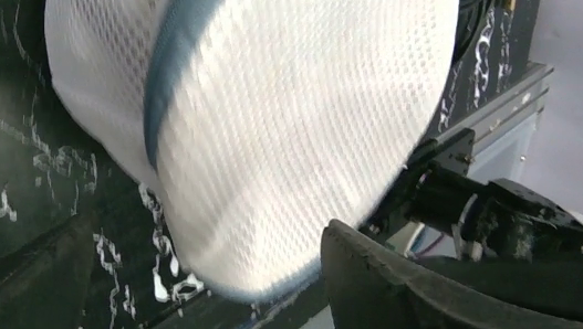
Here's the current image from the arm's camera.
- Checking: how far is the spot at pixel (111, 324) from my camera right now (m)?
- Looks like 0.296 m.
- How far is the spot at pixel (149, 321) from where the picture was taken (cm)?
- The camera is 32.3 cm from the spot at pixel (149, 321).
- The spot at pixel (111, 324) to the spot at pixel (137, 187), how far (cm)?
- ~9.7 cm
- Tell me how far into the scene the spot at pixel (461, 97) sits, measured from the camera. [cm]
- Somewhere near 53.9 cm.
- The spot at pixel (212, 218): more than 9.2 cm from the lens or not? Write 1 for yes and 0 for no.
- 1
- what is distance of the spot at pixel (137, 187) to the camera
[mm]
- Looks like 274 mm.
